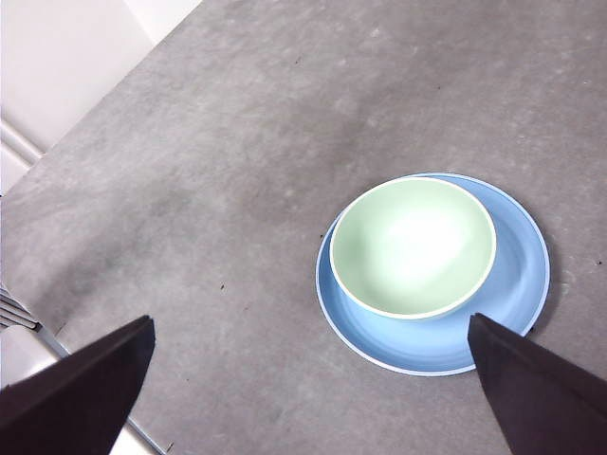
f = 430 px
which one closer to camera, the plate at x=524, y=285 or the bowl at x=413, y=246?
A) the plate
B) the bowl
Answer:
A)
Can you tell how far the point at x=65, y=342 is from the camera?
A) 91.7 centimeters
B) 50.1 centimeters
Answer:
B)
the depth at the point at x=298, y=118?
A) 59.0 centimeters
B) 29.0 centimeters
Answer:
A)
Need depth of the point at x=562, y=396 from the camera.
A) 8.2 centimeters
B) 13.4 centimeters
C) 5.0 centimeters
Answer:
A)
dist the bowl at x=413, y=246 to the plate at x=524, y=285?
A) 10.3 centimeters
B) 14.6 centimeters
Answer:
A)
Using depth, how far is the point at x=343, y=261 from the point at x=298, y=118?
A) 27.3 centimeters
B) 117.2 centimeters
C) 243.0 centimeters
D) 56.5 centimeters
Answer:
A)
What's the distance between the point at x=562, y=396 and the point at x=65, y=342?
A) 11.6 centimeters
B) 25.1 centimeters
C) 118.4 centimeters
D) 54.5 centimeters
Answer:
D)
Tell me which of the point at x=398, y=124 and the point at x=343, y=261 sits nearer to the lens.
A) the point at x=398, y=124
B) the point at x=343, y=261
Answer:
B)
